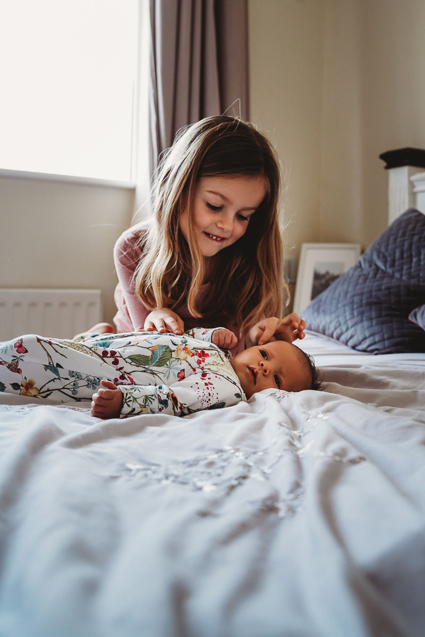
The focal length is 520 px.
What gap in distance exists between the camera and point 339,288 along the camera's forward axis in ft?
6.38

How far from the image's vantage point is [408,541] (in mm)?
437

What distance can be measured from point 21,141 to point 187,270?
1.29 m

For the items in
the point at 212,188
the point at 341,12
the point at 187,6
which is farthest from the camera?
the point at 341,12

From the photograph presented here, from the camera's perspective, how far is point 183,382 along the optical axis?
104 centimetres

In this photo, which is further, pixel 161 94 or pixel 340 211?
pixel 340 211

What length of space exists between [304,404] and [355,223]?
2143mm

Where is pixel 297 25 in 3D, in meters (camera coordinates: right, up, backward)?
(0.48, 1.64, -2.91)

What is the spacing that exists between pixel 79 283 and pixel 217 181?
1240mm

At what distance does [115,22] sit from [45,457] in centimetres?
251

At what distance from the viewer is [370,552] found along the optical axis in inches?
17.1

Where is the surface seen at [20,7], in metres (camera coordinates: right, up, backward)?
(-0.85, 1.38, -2.31)

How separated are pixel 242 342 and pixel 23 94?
5.34ft

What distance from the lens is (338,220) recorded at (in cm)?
297

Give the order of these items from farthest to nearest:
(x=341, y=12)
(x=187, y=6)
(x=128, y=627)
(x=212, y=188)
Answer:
(x=341, y=12), (x=187, y=6), (x=212, y=188), (x=128, y=627)

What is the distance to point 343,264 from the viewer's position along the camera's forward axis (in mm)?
2740

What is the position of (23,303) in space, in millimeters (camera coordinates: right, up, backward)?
(-826, 66, -2271)

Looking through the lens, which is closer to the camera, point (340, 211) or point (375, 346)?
point (375, 346)

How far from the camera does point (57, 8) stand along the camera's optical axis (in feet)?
7.84

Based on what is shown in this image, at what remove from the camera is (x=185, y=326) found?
1.64 m

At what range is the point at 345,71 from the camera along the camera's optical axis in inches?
113

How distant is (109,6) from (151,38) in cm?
35

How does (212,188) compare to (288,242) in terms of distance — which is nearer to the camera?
(212,188)
